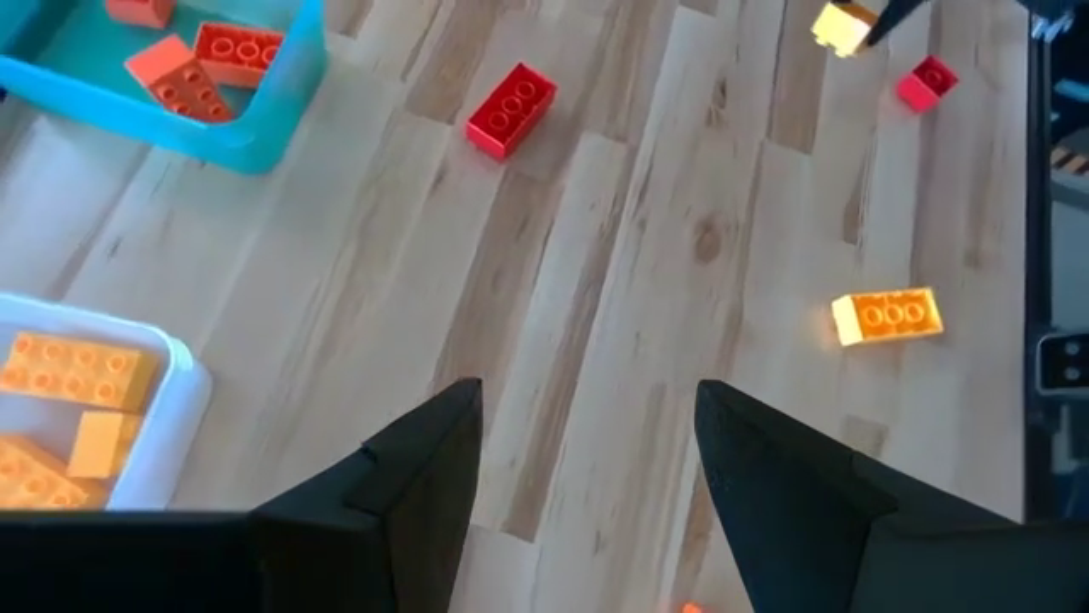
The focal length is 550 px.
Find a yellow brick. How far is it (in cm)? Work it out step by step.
Location: (58, 368)
Edge pixels: (74, 401), (83, 340)
Span in the image = √((83 − 74)² + (401 − 340)²) = 62 px
Real span ≈ 3.3 cm
Depth = focal length × real span / span in the image = 550 × 3.3 / 62 = 29.3 cm
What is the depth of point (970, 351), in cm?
39.7
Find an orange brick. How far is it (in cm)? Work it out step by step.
Location: (164, 67)
Edge pixels: (162, 104), (203, 69)
Span in the image = √((203 − 162)² + (104 − 69)²) = 54 px
Real span ≈ 3.1 cm
Depth = focal length × real span / span in the image = 550 × 3.1 / 54 = 31.6 cm
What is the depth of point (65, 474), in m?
0.29
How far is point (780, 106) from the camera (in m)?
0.44
